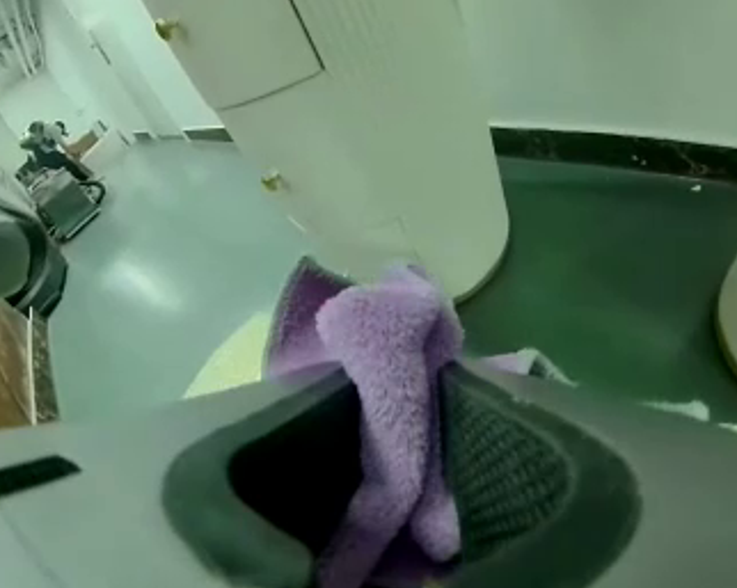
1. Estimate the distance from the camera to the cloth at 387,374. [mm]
96 millimeters
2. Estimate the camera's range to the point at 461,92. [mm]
379 millimeters
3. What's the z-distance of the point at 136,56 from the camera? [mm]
1753 millimeters
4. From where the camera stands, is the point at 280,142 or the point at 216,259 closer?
the point at 280,142
